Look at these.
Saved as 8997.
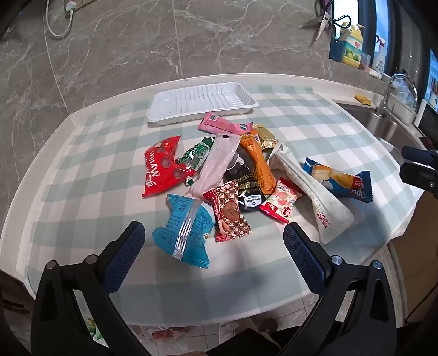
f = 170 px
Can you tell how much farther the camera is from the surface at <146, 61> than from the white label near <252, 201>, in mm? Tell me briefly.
197 mm behind.

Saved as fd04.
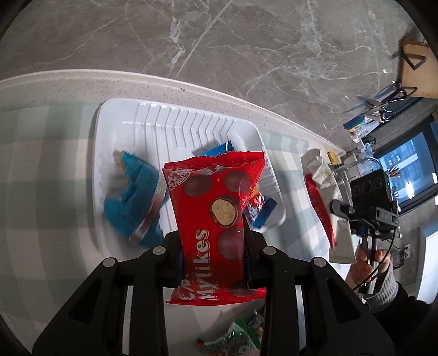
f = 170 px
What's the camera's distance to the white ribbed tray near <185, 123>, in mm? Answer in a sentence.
It's about 252 mm away.

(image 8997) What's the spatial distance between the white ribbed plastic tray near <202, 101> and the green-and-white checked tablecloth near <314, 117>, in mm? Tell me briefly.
336 mm

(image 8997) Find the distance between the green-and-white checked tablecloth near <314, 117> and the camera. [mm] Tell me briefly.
About 406 mm.

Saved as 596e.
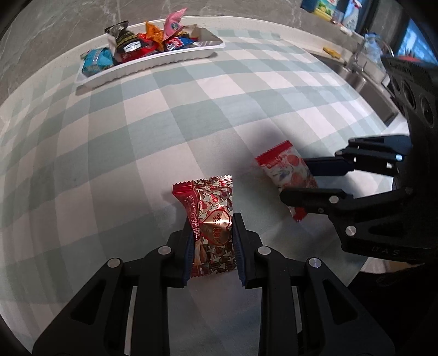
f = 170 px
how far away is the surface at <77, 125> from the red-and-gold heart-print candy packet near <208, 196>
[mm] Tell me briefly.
Around 191 mm.

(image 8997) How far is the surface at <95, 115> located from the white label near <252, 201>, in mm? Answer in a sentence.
It comes to 614 mm.

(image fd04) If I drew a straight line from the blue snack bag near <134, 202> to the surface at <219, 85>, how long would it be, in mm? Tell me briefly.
Estimated: 211 mm.

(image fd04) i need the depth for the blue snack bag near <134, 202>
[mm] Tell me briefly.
Maybe 129 mm.

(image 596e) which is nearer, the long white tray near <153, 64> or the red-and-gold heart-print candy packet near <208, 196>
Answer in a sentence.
The nearer one is the red-and-gold heart-print candy packet.

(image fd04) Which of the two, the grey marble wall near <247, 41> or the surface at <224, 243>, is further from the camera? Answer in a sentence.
The more distant is the grey marble wall near <247, 41>.

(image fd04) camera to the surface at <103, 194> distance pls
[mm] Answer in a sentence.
That's 140 mm.

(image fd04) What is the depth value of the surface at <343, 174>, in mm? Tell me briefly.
Depth: 863 mm.

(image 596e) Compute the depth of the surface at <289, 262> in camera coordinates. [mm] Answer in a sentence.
It's roughly 70 mm from the lens.

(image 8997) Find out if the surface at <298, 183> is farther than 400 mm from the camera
nope

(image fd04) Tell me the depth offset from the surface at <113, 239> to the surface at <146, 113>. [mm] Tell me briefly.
75 mm farther.

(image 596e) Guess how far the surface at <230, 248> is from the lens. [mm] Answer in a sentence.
Its depth is about 102 mm.

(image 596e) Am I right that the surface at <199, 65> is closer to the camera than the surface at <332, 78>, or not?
yep

